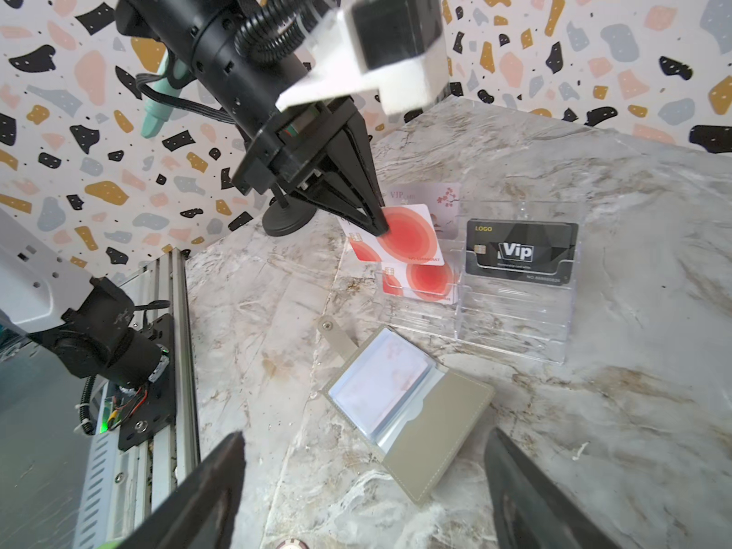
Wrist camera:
**To guard the pink card at pixel x=409, y=244 against a sideways collision with the black card at pixel x=519, y=250, on which side of the pink card at pixel x=409, y=244 should a bumper go, left or right?**
right

**Tapping the black card at pixel x=519, y=250 on its left edge sends it which way, toward the centre or away from the centre of the image?**
away from the centre

